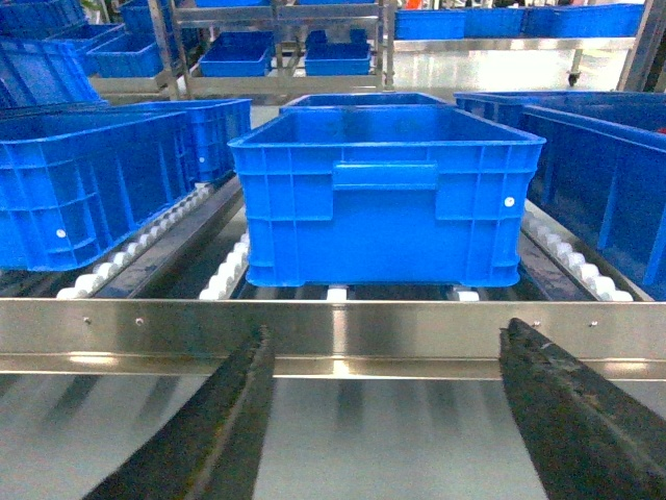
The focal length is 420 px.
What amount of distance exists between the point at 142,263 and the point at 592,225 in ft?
1.966

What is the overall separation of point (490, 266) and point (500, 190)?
0.085m

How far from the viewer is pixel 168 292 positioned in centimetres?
50.0

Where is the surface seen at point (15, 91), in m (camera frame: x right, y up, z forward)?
(-0.755, 0.385, 0.952)

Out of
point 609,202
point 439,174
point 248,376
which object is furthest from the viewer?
point 609,202

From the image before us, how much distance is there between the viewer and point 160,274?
49.0cm

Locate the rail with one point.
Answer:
[334,334]

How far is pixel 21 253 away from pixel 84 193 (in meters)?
0.107

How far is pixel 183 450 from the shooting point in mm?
66

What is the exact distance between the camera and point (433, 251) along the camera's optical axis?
45.8cm

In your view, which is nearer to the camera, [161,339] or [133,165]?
[161,339]

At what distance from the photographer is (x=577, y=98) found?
31.72 inches

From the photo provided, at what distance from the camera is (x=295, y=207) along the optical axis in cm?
43.6

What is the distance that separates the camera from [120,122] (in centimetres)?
84.8

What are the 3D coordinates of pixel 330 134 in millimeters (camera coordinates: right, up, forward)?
(-25, 241, 811)

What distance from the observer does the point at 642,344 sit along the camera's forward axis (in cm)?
42.9

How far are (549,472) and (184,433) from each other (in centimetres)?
6.2

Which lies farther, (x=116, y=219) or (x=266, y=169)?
(x=116, y=219)
